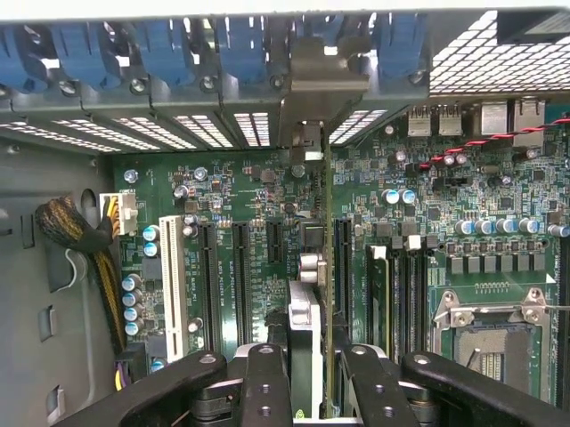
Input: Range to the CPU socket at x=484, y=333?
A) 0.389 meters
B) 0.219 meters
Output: B
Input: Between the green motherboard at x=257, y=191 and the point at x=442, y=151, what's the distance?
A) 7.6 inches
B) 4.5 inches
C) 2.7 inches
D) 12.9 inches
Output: B
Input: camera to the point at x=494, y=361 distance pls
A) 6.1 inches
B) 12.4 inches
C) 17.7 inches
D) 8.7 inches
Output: D
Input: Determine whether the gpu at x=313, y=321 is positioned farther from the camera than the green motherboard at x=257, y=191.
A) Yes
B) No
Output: B
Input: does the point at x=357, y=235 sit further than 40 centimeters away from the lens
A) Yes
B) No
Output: B
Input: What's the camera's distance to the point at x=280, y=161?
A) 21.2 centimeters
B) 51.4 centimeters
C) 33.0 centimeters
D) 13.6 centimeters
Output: A
